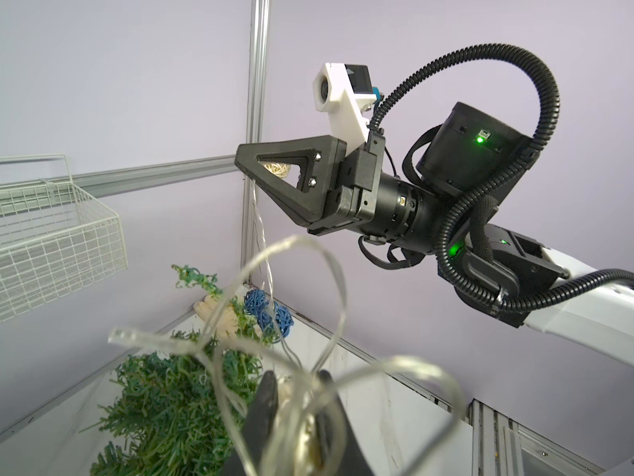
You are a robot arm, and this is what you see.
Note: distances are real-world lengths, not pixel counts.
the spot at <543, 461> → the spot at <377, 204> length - 72.7 cm
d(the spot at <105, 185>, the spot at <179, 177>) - 15.1 cm
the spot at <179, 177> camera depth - 57.1 cm
